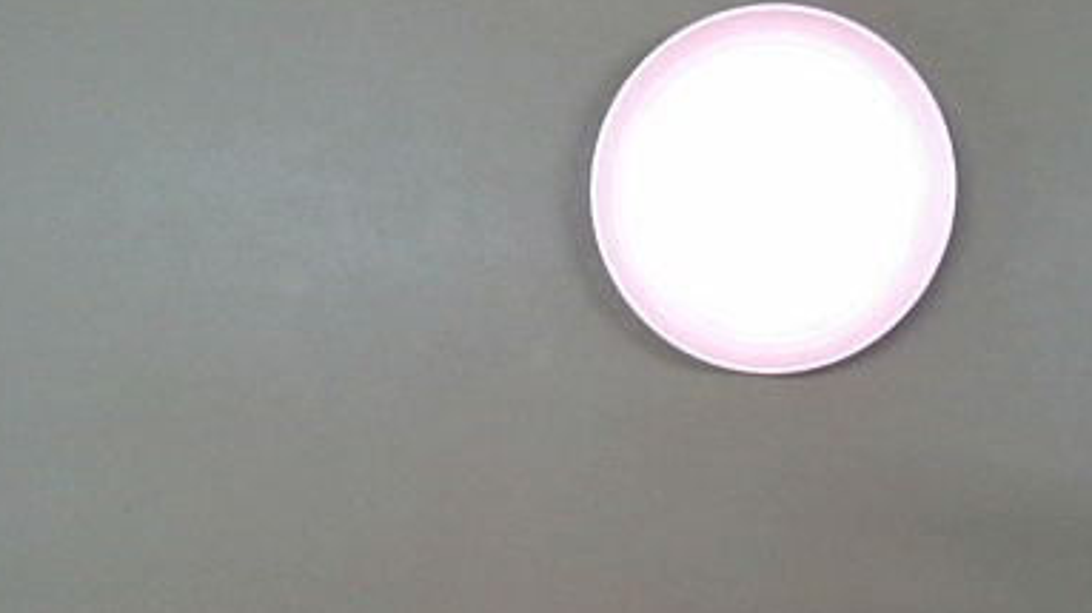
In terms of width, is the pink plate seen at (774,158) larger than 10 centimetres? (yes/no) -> yes
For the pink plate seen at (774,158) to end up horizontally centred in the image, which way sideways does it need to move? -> left
